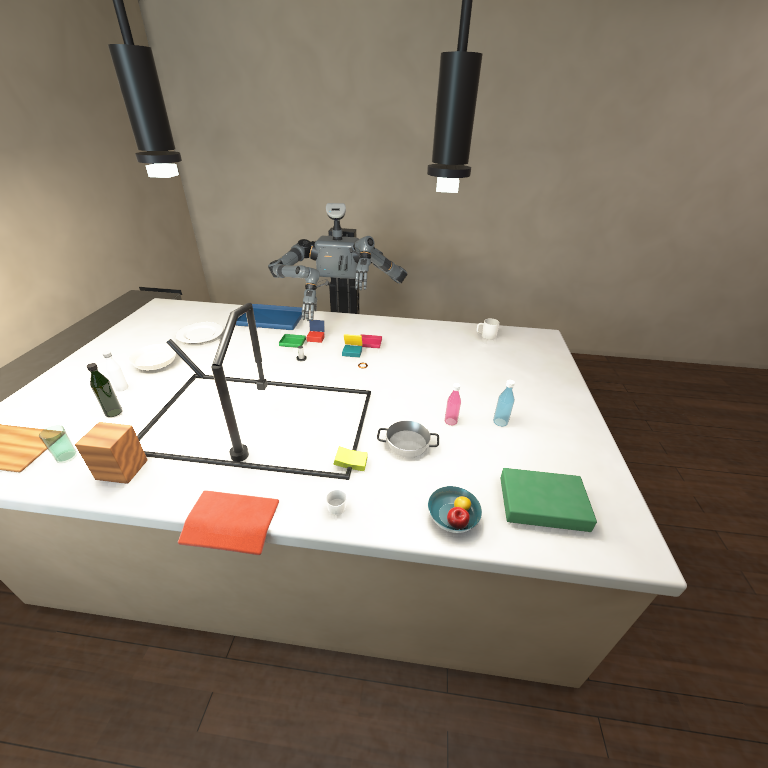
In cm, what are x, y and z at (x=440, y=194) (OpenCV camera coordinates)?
(48.7, -163.3, 342.7)

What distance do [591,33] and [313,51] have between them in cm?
197.0

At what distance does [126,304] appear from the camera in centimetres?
281.4

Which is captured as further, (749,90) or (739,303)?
(739,303)

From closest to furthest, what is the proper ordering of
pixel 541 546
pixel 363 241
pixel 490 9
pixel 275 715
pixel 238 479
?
pixel 541 546, pixel 238 479, pixel 275 715, pixel 363 241, pixel 490 9

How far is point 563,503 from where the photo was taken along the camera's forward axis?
4.413 ft

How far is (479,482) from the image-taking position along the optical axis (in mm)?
1487

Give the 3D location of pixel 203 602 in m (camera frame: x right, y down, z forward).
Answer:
(-0.778, 0.941, 1.714)

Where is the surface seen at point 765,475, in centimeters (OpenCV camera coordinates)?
(269.2, 64.6, 280.7)

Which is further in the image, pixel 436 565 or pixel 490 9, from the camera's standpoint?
pixel 490 9

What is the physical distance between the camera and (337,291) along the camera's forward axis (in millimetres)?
2968

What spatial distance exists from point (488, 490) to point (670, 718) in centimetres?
132.4

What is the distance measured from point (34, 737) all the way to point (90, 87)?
11.564 ft

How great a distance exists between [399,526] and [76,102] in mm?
3226

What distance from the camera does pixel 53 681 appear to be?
1.72 m

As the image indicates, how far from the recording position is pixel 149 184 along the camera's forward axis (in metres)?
3.21

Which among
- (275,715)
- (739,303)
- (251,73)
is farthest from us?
(739,303)

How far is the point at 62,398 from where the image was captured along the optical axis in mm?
1827

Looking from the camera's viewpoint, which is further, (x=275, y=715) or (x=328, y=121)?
(x=328, y=121)

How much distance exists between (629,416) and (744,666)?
183.4cm

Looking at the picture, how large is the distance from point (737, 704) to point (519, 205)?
338.2cm

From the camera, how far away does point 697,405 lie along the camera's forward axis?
3.45 meters

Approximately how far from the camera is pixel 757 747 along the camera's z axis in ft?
5.26
